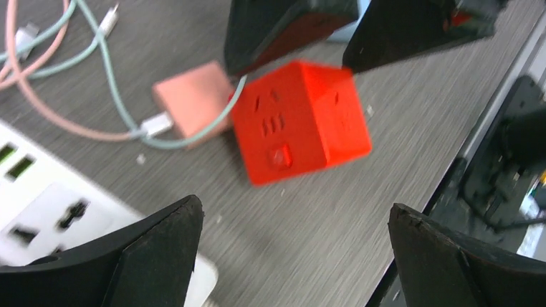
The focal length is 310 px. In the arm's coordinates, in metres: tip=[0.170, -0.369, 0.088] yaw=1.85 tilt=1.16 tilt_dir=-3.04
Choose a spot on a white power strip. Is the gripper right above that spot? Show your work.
White power strip: at (44, 188)
Where the gripper would land: (256, 224)
Error right in the image ≈ -0.115 m
Error up in the image ≈ 0.010 m
Image right, in the arm's axes = (cos(yaw), sin(yaw)) = (cos(1.85), sin(1.85)) = (-0.276, 0.961)
Image up, in the arm's axes = (-sin(yaw), cos(yaw)) = (-0.961, -0.276)
Move = error right × image right + error up × image up = -0.115 × (-0.276, 0.961) + 0.010 × (-0.961, -0.276) = (0.022, -0.113) m
New position = tip + move = (0.170, -0.369) + (0.022, -0.113) = (0.192, -0.482) m
Length of the move = √(0.022² + (-0.113)²) = 0.115 m
Lined up (within 0.02 m)? 0.115 ≥ 0.02, so no
